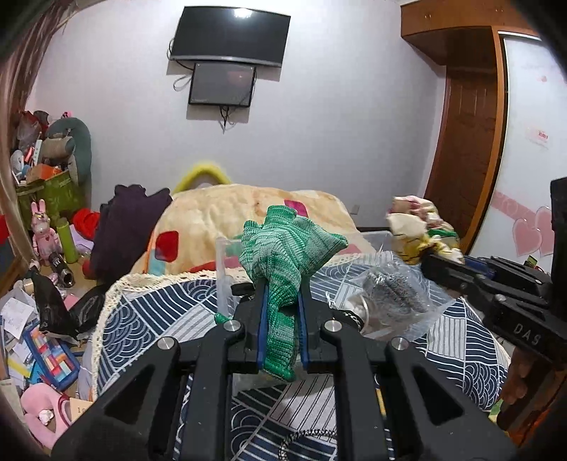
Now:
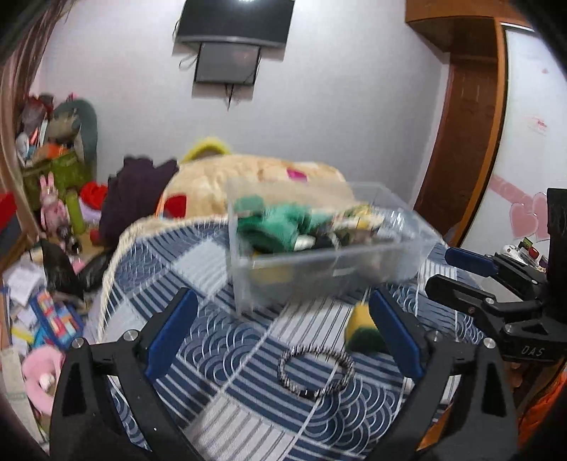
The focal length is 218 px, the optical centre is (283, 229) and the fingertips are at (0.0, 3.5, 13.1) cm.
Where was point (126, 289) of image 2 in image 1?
[115, 358]
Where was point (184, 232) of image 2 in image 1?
[173, 291]
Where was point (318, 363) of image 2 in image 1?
[320, 442]
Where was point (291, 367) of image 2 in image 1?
[292, 448]
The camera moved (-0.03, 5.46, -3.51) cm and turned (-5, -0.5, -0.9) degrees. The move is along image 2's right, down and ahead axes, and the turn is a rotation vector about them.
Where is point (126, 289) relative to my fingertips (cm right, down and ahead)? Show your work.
Match in image 1: (115, 358)
Lens distortion: too large to triangulate
Depth: about 20.1 cm
Right of the camera: about -18.5 cm
Down from the camera: about 7.1 cm
Offset = (right, down, depth) - fingertips = (-18.5, 7.1, 20.1) - (0.0, 3.5, 13.1) = (-18.5, 3.6, 7.0) cm
Is that point where the fingertips would close? no
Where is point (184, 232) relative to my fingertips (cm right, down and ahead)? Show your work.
Match in image 1: (173, 291)
Lens distortion: too large to triangulate
Depth: about 30.1 cm
Right of the camera: about -14.9 cm
Down from the camera: about 0.5 cm
Offset = (right, down, depth) - fingertips = (-14.9, 0.5, 30.1) - (0.0, 3.5, 13.1) = (-14.9, -3.0, 17.0) cm
Is that point where the fingertips would close? no
